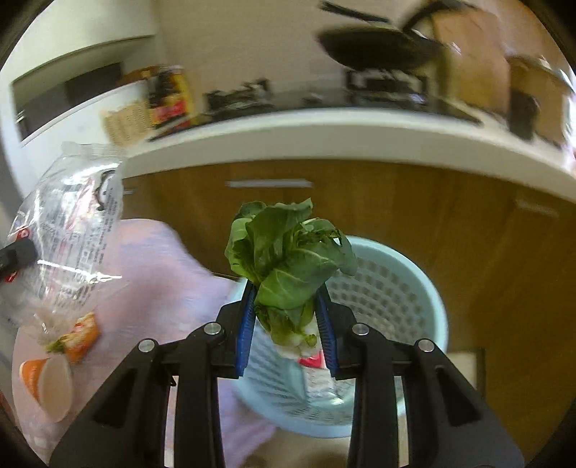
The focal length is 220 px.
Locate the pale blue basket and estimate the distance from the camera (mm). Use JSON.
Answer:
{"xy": [413, 288], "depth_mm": 261}

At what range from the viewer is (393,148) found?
0.798ft

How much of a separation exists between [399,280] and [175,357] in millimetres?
304

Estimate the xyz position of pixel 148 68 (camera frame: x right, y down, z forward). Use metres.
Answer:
(-0.637, -0.765, 0.652)

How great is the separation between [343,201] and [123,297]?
1.164 feet

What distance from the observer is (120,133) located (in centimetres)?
56.1

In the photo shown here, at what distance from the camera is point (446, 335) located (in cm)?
18.4

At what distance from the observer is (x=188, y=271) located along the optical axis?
259 millimetres

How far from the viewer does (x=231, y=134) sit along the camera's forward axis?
0.981 feet

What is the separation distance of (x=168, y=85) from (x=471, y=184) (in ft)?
3.48

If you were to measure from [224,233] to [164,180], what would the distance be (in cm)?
18.3

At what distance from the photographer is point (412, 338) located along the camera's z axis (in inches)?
9.82

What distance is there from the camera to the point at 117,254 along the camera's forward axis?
296 mm

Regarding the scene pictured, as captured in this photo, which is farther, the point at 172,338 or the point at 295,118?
the point at 295,118

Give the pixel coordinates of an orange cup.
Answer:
(49, 381)

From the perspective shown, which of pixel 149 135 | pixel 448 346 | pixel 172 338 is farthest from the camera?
pixel 149 135

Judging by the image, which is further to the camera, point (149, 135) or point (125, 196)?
point (149, 135)

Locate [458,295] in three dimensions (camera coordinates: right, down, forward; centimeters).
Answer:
(40.7, 14.5, 39.6)

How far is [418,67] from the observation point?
1.034 ft

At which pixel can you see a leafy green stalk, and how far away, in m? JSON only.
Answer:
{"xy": [288, 266], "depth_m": 0.089}
